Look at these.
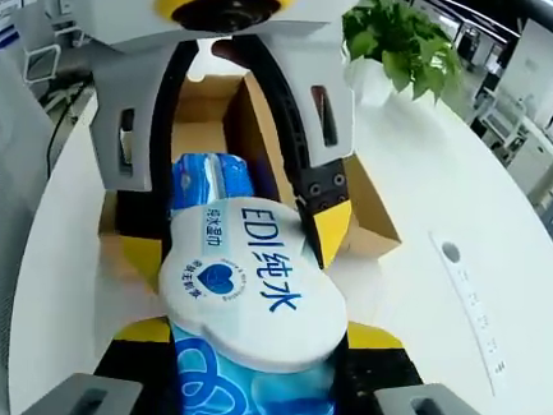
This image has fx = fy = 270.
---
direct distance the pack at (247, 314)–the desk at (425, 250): 35.7 centimeters.
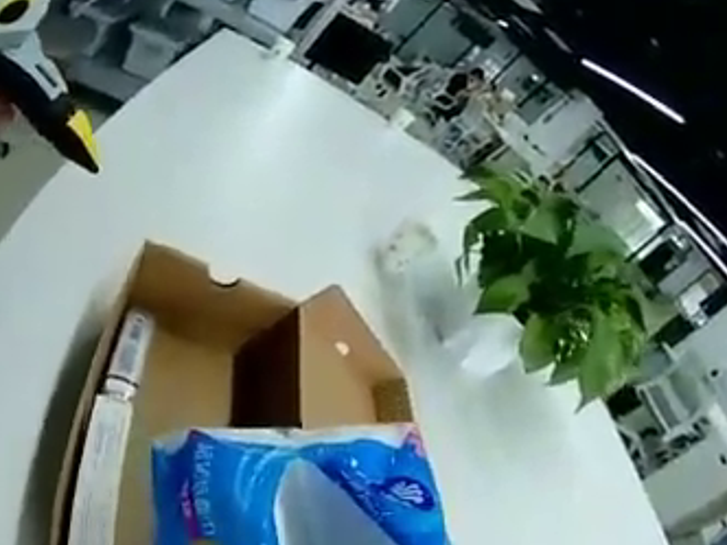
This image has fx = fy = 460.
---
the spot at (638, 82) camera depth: 460.9 centimeters.
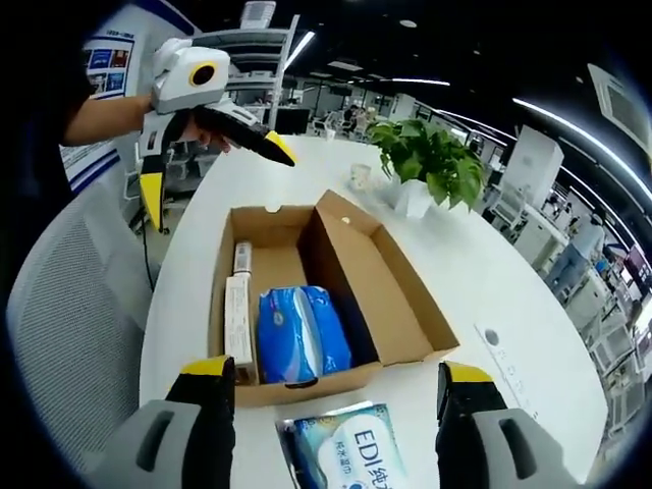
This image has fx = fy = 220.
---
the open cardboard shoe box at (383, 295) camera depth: 30.1 centimeters.
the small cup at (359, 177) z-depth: 68.8 centimeters.
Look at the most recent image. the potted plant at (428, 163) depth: 49.1 centimeters.
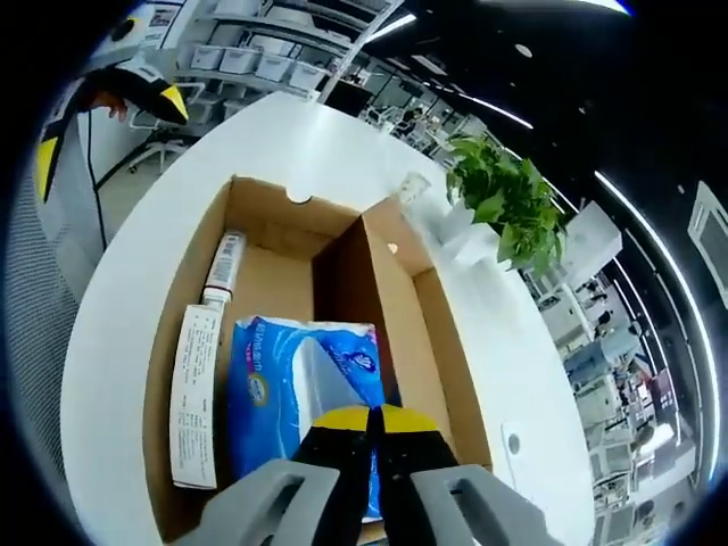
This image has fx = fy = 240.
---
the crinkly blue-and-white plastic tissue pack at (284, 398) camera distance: 10.2 centimeters.
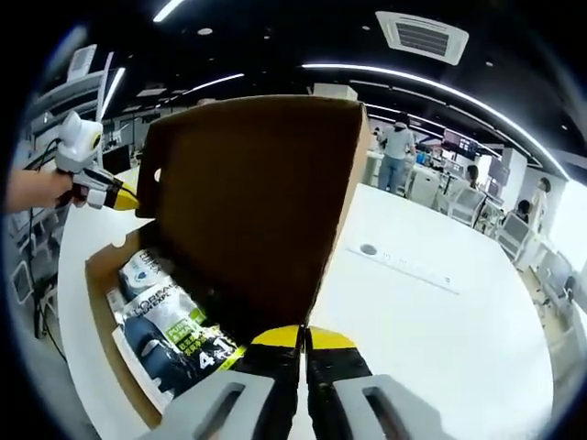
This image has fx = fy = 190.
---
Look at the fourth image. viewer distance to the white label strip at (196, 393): 10.1 centimeters.
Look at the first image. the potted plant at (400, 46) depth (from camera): 47.2 centimeters.
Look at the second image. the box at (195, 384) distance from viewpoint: 38.7 centimeters.
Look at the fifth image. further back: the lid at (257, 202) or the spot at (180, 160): The spot at (180, 160).
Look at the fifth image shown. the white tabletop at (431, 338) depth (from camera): 22.5 centimeters.
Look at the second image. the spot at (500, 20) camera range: 542.7 centimeters.
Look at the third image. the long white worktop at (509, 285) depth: 48.5 centimeters.
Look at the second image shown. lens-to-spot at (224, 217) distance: 60.3 centimeters.
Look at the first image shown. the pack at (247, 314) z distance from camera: 8.8 centimeters.
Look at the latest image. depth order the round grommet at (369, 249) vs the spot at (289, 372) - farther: The round grommet at (369, 249).
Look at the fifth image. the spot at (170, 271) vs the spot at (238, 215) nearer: The spot at (238, 215).
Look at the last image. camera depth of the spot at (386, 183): 251.9 centimeters.
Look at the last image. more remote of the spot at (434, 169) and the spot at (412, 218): The spot at (434, 169).
